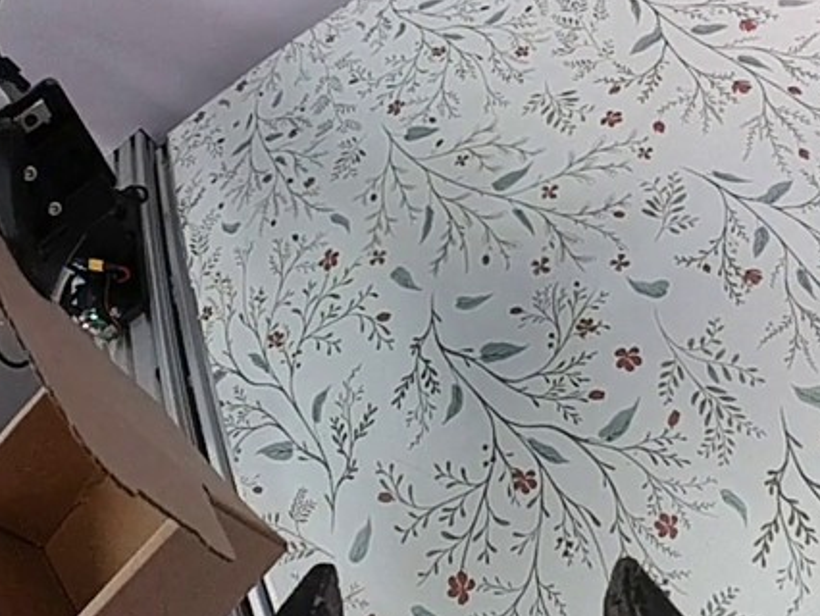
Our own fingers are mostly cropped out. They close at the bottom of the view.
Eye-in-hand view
Q1. Is the gripper to the left of the flowered table cloth located at (643, 233) in the image? Write 1 for yes and 0 for no.
A1. 1

Q2. For this image, determine the depth of the flowered table cloth located at (643, 233). Round it. Spell it out.
A2. seventeen inches

Q3. Should the hand be moved left or right to match up with the cardboard located at (108, 545)?
A3. left

Q4. Approach-axis distance from fingertips to the cardboard located at (108, 545), please. Round it. Spell it out.
A4. four inches

